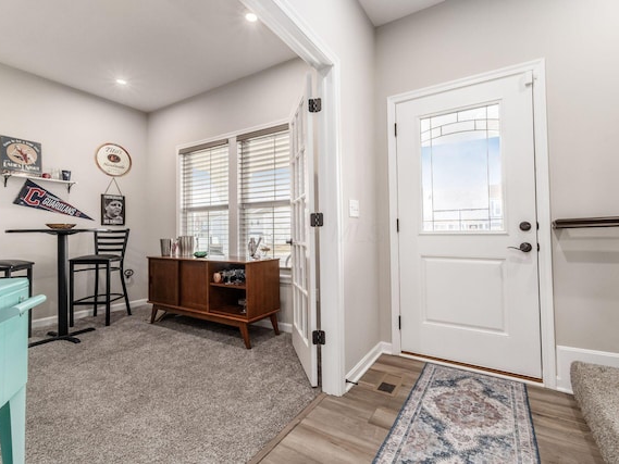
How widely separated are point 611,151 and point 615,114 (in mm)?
212

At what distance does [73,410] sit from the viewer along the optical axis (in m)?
1.71

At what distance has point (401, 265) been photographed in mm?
2347

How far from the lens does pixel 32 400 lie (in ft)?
5.90

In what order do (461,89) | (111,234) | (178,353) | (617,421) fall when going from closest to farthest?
(617,421), (461,89), (178,353), (111,234)

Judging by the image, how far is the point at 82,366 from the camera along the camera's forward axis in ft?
7.44

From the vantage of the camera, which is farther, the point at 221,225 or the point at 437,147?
the point at 221,225

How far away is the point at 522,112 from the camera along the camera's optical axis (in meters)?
1.92

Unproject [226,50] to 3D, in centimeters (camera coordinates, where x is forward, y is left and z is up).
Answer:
(286, 79, 174)

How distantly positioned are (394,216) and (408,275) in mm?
474

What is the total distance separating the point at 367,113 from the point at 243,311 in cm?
206

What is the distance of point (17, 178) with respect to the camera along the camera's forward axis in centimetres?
316

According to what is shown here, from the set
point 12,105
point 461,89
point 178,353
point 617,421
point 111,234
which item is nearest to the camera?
point 617,421

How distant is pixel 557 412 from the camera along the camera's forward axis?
159cm

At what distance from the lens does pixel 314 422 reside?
1.57 meters

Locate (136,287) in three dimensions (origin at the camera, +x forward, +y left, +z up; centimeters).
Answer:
(412, 236, -76)

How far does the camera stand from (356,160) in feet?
6.96

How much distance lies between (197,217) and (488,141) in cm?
331

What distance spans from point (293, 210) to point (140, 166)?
115 inches

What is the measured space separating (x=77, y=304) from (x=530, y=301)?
4.33 m

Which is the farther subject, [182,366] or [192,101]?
[192,101]

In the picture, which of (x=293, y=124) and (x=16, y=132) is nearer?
(x=293, y=124)

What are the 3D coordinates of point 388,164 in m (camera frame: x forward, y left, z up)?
(2.38, -0.64, 0.54)
